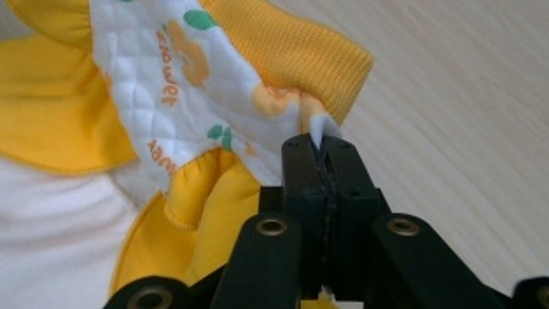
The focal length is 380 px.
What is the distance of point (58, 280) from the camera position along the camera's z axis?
18.0 centimetres

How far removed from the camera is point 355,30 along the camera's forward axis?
0.260m

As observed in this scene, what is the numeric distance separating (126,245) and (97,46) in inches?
3.64

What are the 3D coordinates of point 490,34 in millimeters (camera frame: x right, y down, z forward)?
(159, -89, 272)

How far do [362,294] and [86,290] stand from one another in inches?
5.85

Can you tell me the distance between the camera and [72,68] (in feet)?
0.715

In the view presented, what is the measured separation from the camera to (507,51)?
0.878 feet

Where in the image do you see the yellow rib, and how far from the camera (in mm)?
(298,42), 92 mm

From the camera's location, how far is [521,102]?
0.251m

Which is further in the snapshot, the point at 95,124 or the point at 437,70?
the point at 437,70

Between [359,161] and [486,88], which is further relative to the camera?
[486,88]

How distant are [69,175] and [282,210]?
0.518 feet

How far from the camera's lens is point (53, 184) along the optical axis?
0.195 metres

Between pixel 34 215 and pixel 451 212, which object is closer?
pixel 34 215

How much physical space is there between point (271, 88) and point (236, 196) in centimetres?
3.3

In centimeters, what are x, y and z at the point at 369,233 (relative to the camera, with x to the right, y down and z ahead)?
(1.8, 1.5, 7.2)

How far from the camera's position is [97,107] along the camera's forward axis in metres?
0.209

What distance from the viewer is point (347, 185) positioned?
3.06 inches
